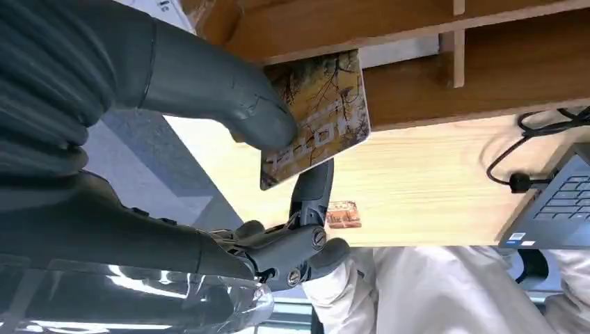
Input: Which is the closer of the two, pixel (555, 301) or pixel (360, 203)? Reply in plain English.
Output: Of pixel (555, 301) and pixel (360, 203), the shallower in depth is pixel (360, 203).
Input: Can you tell me whether pixel (419, 221) or pixel (543, 194) is closer to the camera? Reply in plain English.
Output: Between pixel (419, 221) and pixel (543, 194), the one that comes first in depth is pixel (543, 194).
Input: Guess how far pixel (165, 209) is from the lens. Reply in plain English.
Output: Pixel (165, 209) is at a depth of 2.13 m.
Input: Okay, pixel (364, 255) versus pixel (386, 225): which one's closer to the camera? Reply in plain English.
Output: Checking pixel (364, 255) against pixel (386, 225), the one with less depth is pixel (386, 225).
